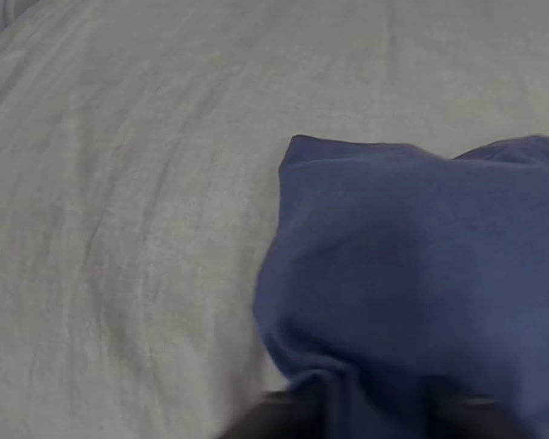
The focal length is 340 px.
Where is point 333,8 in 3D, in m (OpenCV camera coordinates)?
(0.045, -0.205, 0.292)

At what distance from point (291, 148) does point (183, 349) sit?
0.379ft

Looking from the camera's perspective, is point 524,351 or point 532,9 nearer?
point 524,351

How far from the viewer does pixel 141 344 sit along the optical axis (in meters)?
0.146

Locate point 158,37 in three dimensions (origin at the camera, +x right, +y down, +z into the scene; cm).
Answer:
(-12.7, -17.9, 31.2)

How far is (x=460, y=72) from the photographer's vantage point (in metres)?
0.215

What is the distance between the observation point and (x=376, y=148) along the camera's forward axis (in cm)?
17.9

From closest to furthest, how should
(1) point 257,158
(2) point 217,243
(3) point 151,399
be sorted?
(3) point 151,399 < (2) point 217,243 < (1) point 257,158

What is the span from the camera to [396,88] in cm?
21.2

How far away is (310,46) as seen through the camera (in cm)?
25.4

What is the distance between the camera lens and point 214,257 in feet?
0.537

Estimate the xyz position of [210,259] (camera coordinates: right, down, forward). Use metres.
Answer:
(-0.031, 0.019, 0.163)

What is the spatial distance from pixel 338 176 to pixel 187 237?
8.1 centimetres

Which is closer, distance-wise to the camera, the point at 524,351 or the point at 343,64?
the point at 524,351

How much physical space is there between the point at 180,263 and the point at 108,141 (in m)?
0.124

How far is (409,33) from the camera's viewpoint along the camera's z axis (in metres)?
0.252

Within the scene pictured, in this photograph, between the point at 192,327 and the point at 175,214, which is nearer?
the point at 192,327

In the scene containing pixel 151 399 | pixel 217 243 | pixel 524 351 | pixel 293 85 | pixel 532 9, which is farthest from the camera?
pixel 532 9

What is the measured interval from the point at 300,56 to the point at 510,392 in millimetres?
254

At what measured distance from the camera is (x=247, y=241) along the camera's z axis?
0.542 ft

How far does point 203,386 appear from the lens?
13.2cm

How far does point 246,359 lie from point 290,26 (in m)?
0.270

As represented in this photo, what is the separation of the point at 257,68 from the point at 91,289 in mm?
185
